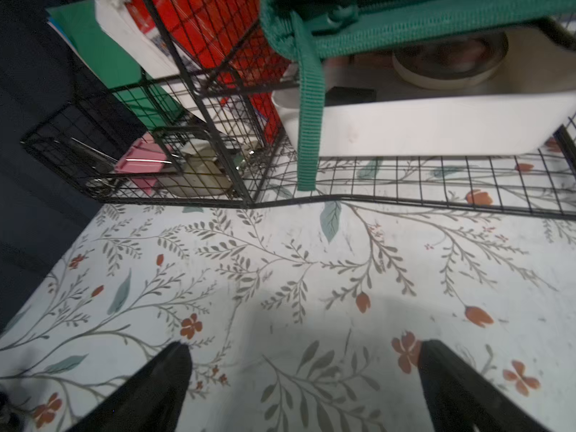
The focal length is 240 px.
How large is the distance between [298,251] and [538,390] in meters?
0.131

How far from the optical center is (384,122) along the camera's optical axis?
0.148 m

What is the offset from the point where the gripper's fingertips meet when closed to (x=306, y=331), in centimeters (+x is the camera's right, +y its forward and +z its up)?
(0.5, 4.2, -1.1)

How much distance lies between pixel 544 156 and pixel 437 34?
13.3cm

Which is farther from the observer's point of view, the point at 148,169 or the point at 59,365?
the point at 148,169

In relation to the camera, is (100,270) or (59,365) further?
(100,270)

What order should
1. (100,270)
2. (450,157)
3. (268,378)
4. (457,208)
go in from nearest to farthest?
1. (268,378)
2. (457,208)
3. (450,157)
4. (100,270)

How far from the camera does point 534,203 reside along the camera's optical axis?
0.142 meters

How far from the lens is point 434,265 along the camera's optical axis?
13.8cm

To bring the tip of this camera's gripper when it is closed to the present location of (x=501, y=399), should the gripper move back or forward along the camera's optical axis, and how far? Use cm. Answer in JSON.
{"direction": "back", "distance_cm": 3.5}

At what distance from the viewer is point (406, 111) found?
0.140 m

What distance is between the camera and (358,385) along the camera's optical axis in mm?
117

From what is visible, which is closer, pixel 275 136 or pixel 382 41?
pixel 382 41

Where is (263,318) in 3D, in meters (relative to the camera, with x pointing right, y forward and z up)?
(-0.014, 0.149, -0.058)

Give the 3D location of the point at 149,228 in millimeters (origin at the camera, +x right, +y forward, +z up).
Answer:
(-123, 225, -10)

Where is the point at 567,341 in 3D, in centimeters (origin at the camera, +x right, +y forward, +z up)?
(12.8, 10.3, -5.4)

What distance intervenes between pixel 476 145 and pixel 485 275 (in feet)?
0.242

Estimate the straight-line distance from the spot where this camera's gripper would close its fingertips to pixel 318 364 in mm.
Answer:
40

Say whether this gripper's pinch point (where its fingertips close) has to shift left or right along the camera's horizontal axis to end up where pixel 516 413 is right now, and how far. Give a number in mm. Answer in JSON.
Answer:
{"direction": "right", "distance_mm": 51}

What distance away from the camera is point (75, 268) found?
0.721 feet

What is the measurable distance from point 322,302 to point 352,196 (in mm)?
78

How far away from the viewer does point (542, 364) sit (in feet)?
0.332

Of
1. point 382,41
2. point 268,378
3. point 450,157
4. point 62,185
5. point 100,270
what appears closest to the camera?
point 382,41

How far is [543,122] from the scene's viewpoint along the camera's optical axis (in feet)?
0.399

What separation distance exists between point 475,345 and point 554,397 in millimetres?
30

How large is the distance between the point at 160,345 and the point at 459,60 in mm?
306

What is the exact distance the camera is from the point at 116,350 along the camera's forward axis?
163 mm
